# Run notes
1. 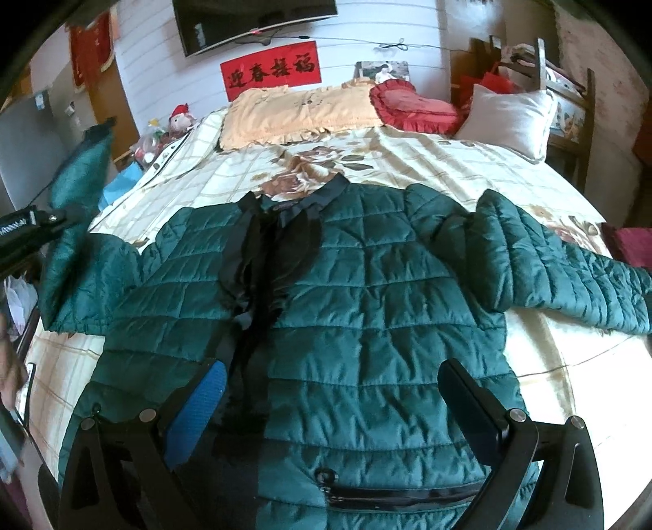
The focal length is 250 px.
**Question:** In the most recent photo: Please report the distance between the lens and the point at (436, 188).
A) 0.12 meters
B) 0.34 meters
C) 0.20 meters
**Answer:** B) 0.34 meters

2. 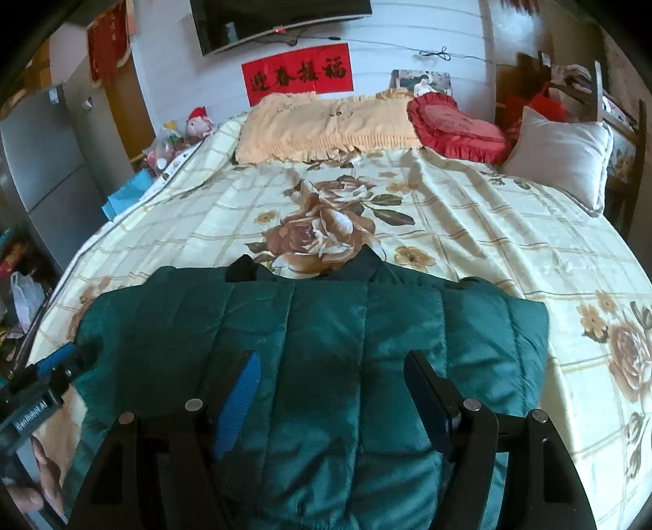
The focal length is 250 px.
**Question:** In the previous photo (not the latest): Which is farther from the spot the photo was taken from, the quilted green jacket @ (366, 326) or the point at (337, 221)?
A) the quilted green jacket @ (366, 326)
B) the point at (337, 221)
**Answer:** B) the point at (337, 221)

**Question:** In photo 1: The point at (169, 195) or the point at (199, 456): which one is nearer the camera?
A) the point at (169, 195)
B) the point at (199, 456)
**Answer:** B) the point at (199, 456)

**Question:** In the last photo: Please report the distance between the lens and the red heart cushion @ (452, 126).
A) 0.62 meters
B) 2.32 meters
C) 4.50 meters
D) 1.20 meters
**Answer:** A) 0.62 meters

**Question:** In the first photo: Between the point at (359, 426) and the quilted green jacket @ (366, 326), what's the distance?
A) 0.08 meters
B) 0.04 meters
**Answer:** A) 0.08 meters

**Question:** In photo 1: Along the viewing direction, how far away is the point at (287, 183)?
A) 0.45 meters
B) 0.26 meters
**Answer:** A) 0.45 meters

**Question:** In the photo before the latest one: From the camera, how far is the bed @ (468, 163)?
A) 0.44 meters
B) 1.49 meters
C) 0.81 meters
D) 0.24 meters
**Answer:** A) 0.44 meters

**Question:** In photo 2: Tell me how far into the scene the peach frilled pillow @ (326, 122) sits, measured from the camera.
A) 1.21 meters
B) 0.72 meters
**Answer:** B) 0.72 meters

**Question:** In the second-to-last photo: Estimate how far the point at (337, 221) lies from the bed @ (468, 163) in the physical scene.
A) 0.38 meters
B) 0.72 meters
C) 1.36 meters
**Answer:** A) 0.38 meters

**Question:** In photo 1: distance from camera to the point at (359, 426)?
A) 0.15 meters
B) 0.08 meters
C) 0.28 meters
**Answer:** A) 0.15 meters

